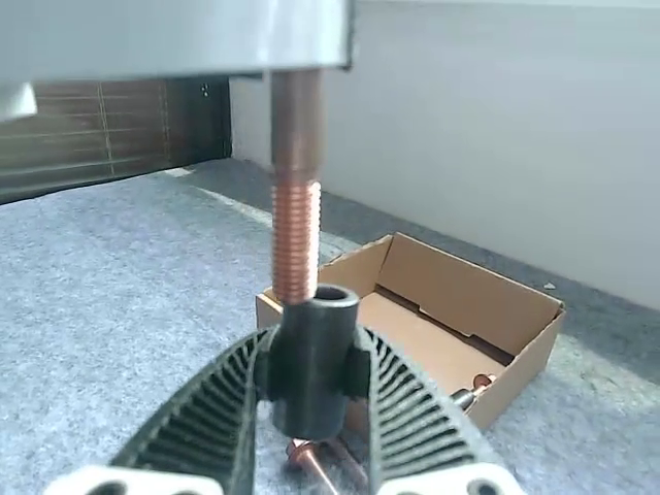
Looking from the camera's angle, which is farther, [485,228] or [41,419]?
[485,228]

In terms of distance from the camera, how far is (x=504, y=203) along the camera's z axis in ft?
1.585

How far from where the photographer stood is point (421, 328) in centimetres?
37.1

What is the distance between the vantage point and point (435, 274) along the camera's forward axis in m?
0.378

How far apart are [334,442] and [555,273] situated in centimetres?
30.8

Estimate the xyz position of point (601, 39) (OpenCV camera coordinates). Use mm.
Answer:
(213, -171, 382)

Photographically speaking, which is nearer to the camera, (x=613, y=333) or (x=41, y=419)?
(x=41, y=419)

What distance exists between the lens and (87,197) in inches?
23.36

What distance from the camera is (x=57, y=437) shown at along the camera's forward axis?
0.265 m

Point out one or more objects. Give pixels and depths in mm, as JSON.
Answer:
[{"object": "black sleeve", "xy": [307, 396], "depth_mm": 110}]

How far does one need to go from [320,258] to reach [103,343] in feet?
0.692

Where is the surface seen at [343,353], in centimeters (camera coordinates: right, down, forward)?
(0.0, 2.5, 11.0)

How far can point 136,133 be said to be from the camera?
0.681 metres

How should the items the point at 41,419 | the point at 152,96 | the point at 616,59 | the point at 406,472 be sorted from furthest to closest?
the point at 152,96 → the point at 616,59 → the point at 41,419 → the point at 406,472

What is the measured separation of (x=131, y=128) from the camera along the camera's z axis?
0.672 metres

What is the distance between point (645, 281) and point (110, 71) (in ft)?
1.553

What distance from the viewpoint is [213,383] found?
0.320ft

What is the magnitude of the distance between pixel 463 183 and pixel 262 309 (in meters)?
0.292
